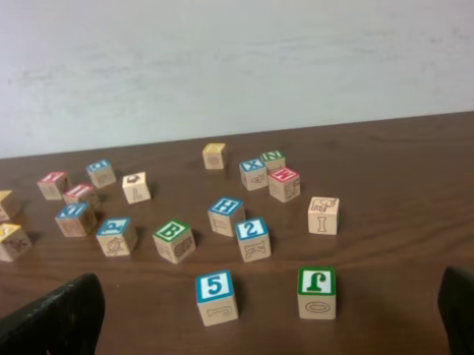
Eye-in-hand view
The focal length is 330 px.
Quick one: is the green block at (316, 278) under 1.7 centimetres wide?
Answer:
no
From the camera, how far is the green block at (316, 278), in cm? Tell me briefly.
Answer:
Seen from the camera, the green block at (316, 278) lies at a depth of 27.3 centimetres.
